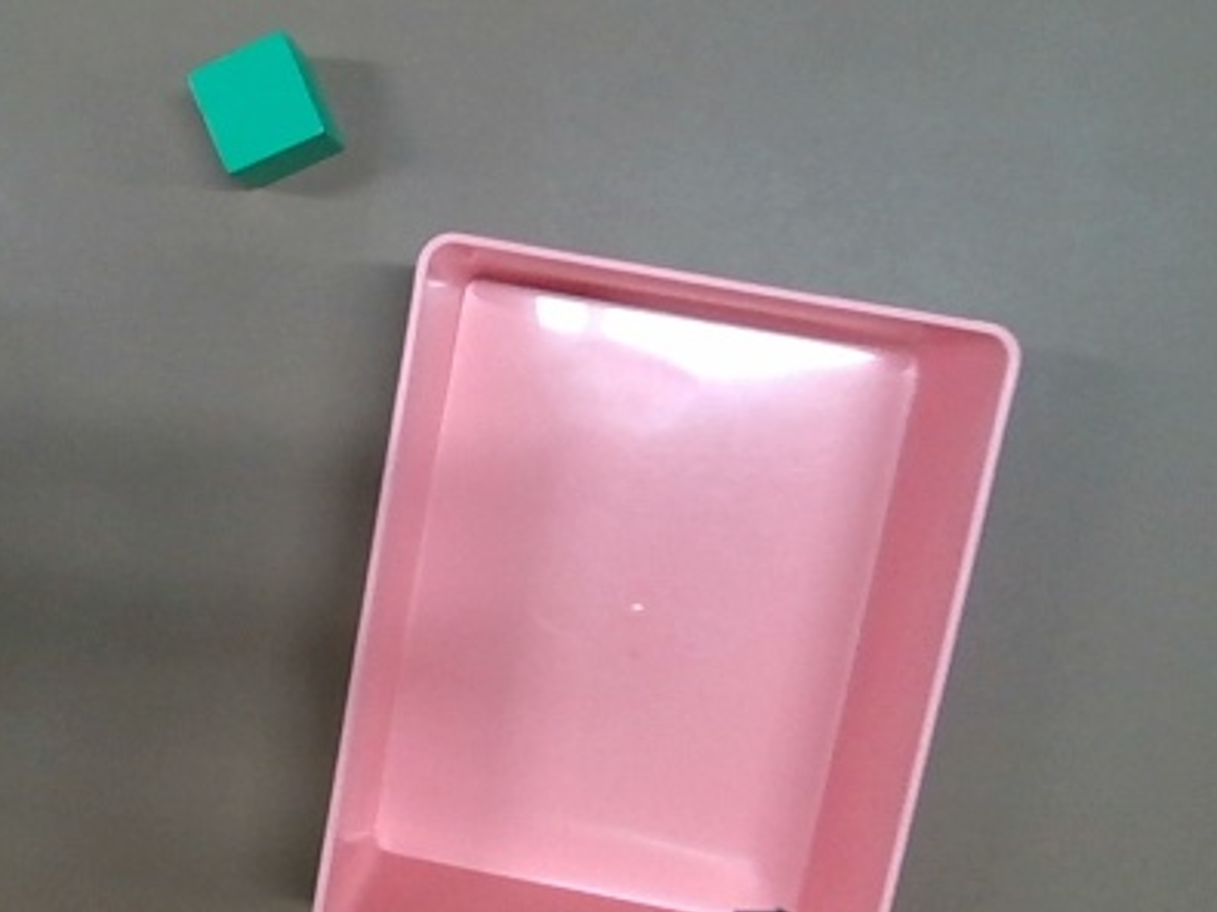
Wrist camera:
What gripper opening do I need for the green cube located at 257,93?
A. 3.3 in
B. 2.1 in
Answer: B. 2.1 in
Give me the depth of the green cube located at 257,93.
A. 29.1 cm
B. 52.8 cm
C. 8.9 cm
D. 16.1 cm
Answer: B. 52.8 cm
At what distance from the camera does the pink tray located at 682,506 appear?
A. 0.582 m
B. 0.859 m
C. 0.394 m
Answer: A. 0.582 m
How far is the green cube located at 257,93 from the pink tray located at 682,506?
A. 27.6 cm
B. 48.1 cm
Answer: A. 27.6 cm
